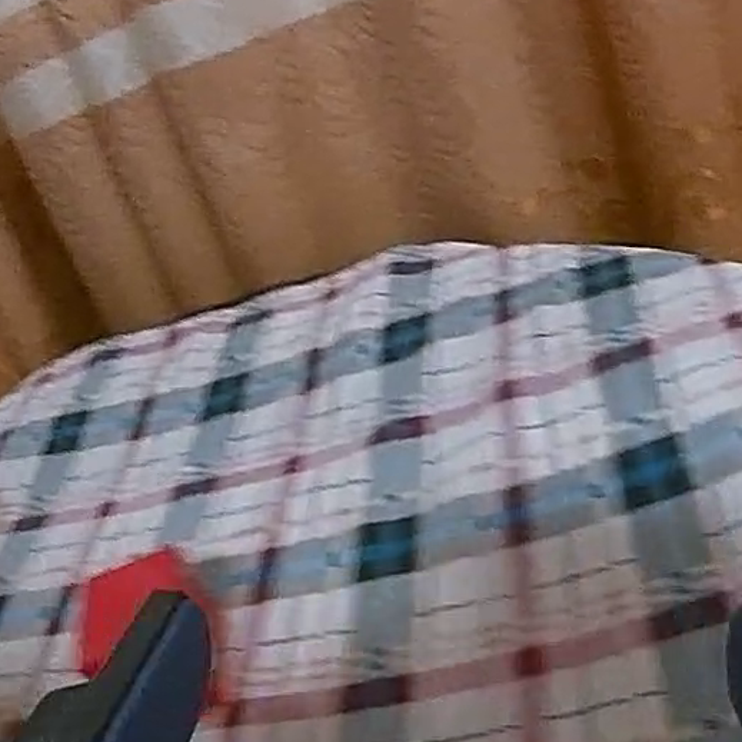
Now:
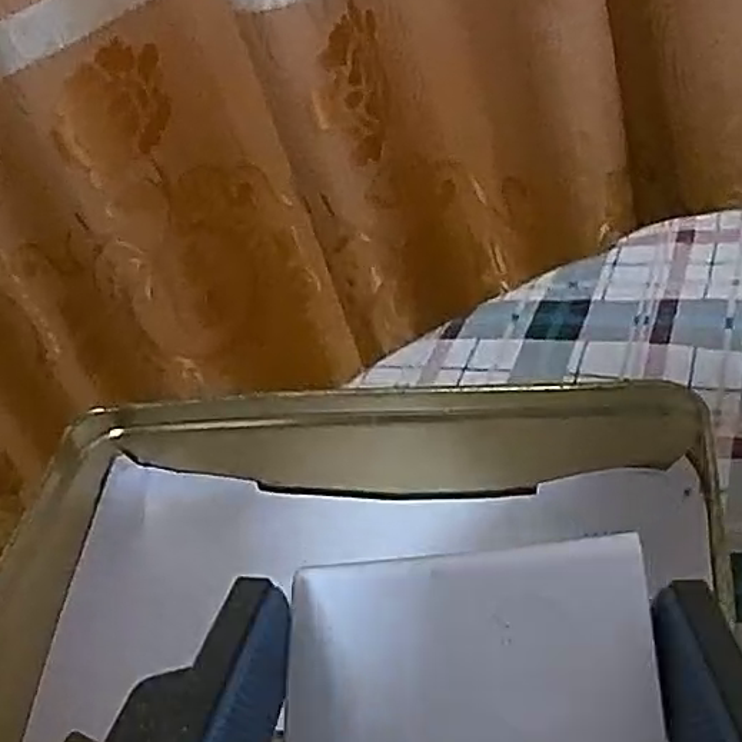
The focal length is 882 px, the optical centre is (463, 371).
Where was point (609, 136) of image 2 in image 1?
[33, 312]
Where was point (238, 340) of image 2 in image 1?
out of view
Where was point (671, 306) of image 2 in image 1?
[8, 433]
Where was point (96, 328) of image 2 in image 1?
out of view
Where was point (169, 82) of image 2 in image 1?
out of view
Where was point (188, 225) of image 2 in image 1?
out of view
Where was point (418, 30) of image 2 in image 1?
out of view
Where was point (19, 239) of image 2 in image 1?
out of view
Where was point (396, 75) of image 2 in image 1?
out of view
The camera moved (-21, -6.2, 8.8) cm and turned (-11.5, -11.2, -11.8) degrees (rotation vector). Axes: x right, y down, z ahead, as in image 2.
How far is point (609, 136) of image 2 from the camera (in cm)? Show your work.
In image 1: (33, 312)
Lens distortion: too large to triangulate
Depth by eye ~ 41.3 cm
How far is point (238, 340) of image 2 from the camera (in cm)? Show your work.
In image 1: out of view, so can't triangulate
Depth by eye ~ 63.4 cm
